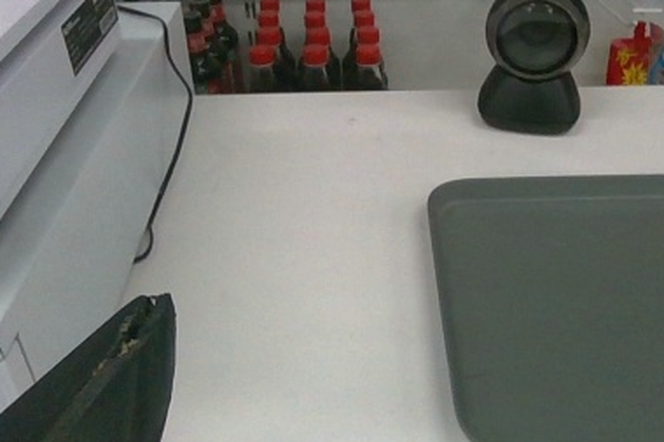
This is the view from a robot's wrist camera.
Tell me how much farther the gripper must advance to line up with the tray. Tell me briefly.
26.8cm from the fingertips.
